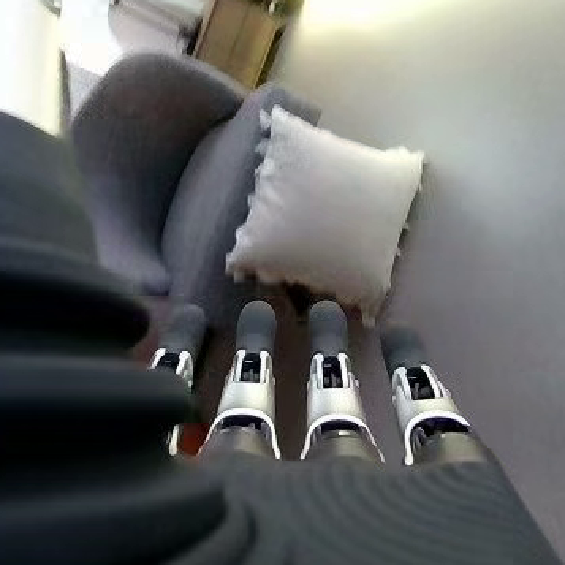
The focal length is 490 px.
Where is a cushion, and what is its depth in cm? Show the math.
Position in the image: (322, 228)
Endpoints: (255, 193), (398, 238)
Apparent size = sqrt((398 - 255)**2 + (238 - 193)**2) = 150 px
Actual size ~ 35.7 cm
Depth = focal length * actual size / apparent size = 490 * 35.7 / 150 = 116.6 cm
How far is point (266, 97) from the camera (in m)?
1.285
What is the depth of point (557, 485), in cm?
72.6
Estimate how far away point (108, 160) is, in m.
1.698
